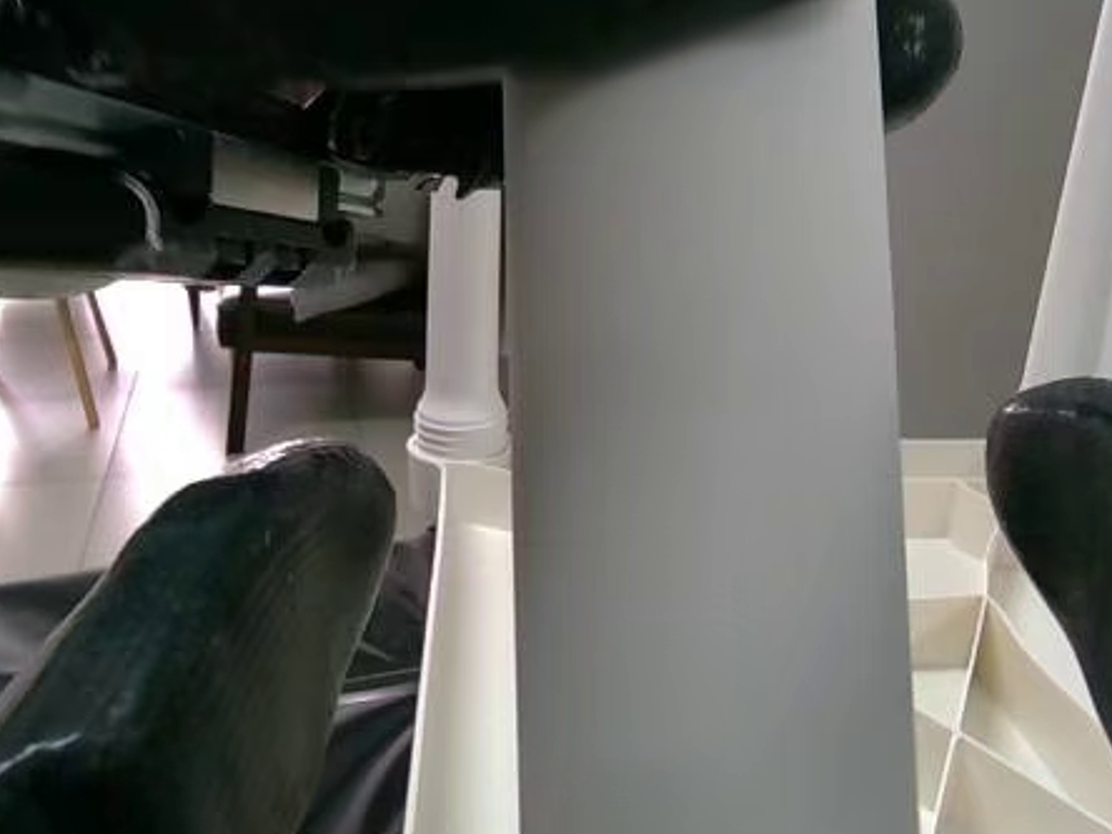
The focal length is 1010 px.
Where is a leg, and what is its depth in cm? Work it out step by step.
Position in the image: (715, 672)
Opposite edges: (515, 495), (898, 476)
Span in the image = √((898 − 515)² + (495 − 476)²) = 383 px
Actual span ≈ 3.4 cm
Depth = focal length × actual span ÷ span in the image = 1010 × 3.4 ÷ 383 = 9.0 cm
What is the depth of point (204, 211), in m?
0.11
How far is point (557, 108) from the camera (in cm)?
8.4
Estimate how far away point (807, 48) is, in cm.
8.1
